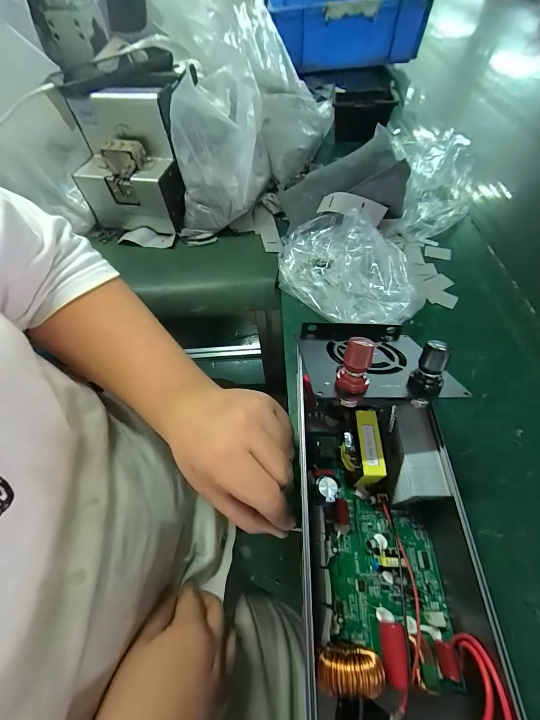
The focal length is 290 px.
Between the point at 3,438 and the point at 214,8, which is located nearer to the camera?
the point at 3,438

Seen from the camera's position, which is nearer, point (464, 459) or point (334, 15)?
point (464, 459)

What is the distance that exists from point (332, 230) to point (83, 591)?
0.432 metres

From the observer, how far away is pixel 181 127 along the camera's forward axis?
33.7cm

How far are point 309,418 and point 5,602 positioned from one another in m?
0.227

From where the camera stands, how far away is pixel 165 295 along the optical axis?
0.397m

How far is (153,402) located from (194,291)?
18.6cm

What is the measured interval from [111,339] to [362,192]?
334 millimetres

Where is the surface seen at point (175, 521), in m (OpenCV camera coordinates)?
(-0.093, 0.159, 0.289)

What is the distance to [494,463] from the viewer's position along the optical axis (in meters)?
0.249

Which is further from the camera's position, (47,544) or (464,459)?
(464,459)

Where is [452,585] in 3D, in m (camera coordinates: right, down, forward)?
(0.125, 0.154, 0.200)

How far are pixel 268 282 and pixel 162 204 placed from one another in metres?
0.209

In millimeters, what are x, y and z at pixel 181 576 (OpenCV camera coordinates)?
(-90, 221, 299)

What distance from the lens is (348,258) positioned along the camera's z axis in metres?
0.344

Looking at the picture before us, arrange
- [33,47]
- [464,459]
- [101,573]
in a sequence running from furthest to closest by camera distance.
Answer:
[33,47] > [464,459] > [101,573]

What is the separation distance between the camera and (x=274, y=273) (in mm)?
380

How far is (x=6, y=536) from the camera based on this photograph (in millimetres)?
166

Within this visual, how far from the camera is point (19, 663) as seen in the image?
15.8 cm

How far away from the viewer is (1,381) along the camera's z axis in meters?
0.170

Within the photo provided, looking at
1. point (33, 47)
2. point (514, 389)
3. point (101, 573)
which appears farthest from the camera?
point (33, 47)

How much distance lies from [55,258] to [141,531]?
0.245 meters

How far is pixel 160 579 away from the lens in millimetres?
264
